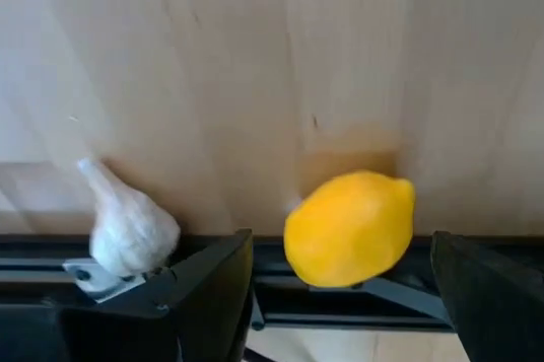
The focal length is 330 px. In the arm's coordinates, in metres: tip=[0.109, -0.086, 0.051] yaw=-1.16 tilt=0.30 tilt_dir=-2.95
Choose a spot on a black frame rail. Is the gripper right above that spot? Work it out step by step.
Black frame rail: at (37, 252)
Spot straight below the gripper: (333, 148)
Error right in the image ≈ -0.182 m
Error up in the image ≈ -0.074 m
Image right, in the arm's axes = (cos(yaw), sin(yaw)) = (cos(-1.16), sin(-1.16)) = (0.399, -0.917)
Image up, in the arm's axes = (-sin(yaw), cos(yaw)) = (0.917, 0.399)
Move = error right × image right + error up × image up = -0.182 × (0.399, -0.917) + (-0.074) × (0.917, 0.399) = (-0.140, 0.137) m
Target = tip + move = (0.109, -0.086) + (-0.140, 0.137) = (-0.031, 0.051) m
Distance to move = √((-0.140)² + 0.137²) = 0.196 m
Lined up (within 0.02 m)? 0.196 ≥ 0.02, so no
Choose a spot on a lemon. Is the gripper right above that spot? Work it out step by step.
Lemon: at (351, 228)
Spot straight below the gripper: (333, 148)
Error right in the image ≈ 0.008 m
Error up in the image ≈ -0.016 m
Image right, in the arm's axes = (cos(yaw), sin(yaw)) = (cos(-1.16), sin(-1.16)) = (0.399, -0.917)
Image up, in the arm's axes = (-sin(yaw), cos(yaw)) = (0.917, 0.399)
Move = error right × image right + error up × image up = 0.008 × (0.399, -0.917) + (-0.016) × (0.917, 0.399) = (-0.011, -0.014) m
Target = tip + move = (0.109, -0.086) + (-0.011, -0.014) = (0.098, -0.100) m
Distance to move = √((-0.011)² + (-0.014)²) = 0.018 m
Lined up (within 0.02 m)? 0.018 < 0.02, so yes
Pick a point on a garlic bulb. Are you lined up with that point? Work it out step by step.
Garlic bulb: at (128, 232)
Spot straight below the gripper: (333, 148)
Error right in the image ≈ -0.104 m
Error up in the image ≈ -0.040 m
Image right, in the arm's axes = (cos(yaw), sin(yaw)) = (cos(-1.16), sin(-1.16)) = (0.399, -0.917)
Image up, in the arm's axes = (-sin(yaw), cos(yaw)) = (0.917, 0.399)
Move = error right × image right + error up × image up = -0.104 × (0.399, -0.917) + (-0.040) × (0.917, 0.399) = (-0.078, 0.079) m
Target = tip + move = (0.109, -0.086) + (-0.078, 0.079) = (0.031, -0.007) m
Distance to move = √((-0.078)² + 0.079²) = 0.111 m
Lined up (within 0.02 m)? 0.111 ≥ 0.02, so no
